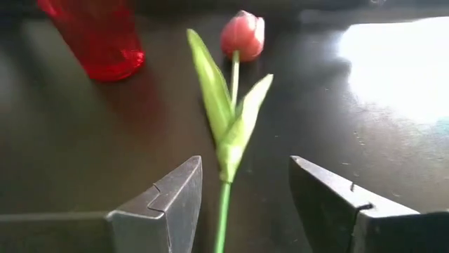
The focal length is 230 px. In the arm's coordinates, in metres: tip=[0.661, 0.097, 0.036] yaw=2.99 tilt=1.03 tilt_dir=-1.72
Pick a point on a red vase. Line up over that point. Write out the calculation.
Red vase: pixel (99, 38)
Where the gripper would land: (247, 190)
Gap right in the image ≈ -0.101 m
Gap up in the image ≈ 0.094 m
Image right, in the arm's axes = (cos(yaw), sin(yaw)) = (cos(2.99), sin(2.99)) = (-0.989, 0.151)
Image up, in the arm's axes = (-sin(yaw), cos(yaw)) = (-0.151, -0.989)
Move = gap right × image right + gap up × image up = -0.101 × (-0.989, 0.151) + 0.094 × (-0.151, -0.989) = (0.086, -0.108) m
Goal = tip + move = (0.661, 0.097) + (0.086, -0.108) = (0.747, -0.011) m
Length of the move = √(0.086² + (-0.108)²) = 0.138 m
Lined up to begin with (within 0.02 m)? 0.138 ≥ 0.02, so no
